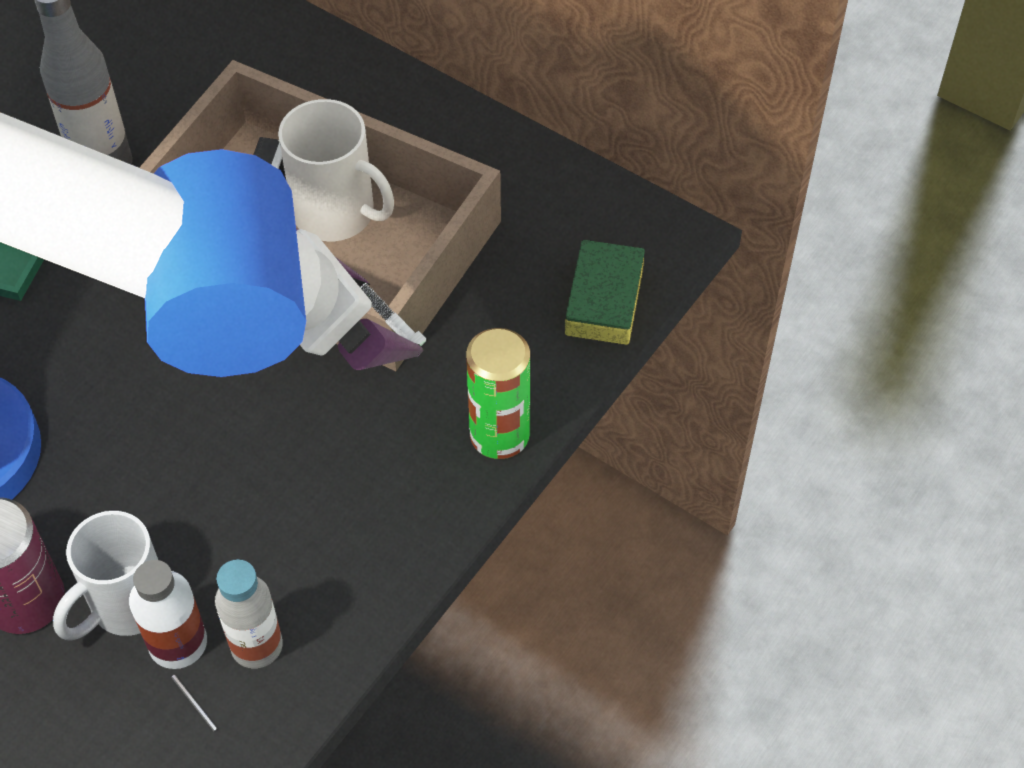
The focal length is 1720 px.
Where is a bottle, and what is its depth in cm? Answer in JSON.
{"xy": [79, 84], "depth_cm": 158.6}
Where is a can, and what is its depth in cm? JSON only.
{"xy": [499, 392], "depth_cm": 143.1}
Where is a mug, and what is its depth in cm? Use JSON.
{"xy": [334, 184], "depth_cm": 159.0}
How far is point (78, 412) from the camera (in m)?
1.55
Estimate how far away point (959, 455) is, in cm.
242.0
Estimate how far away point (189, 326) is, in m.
1.16
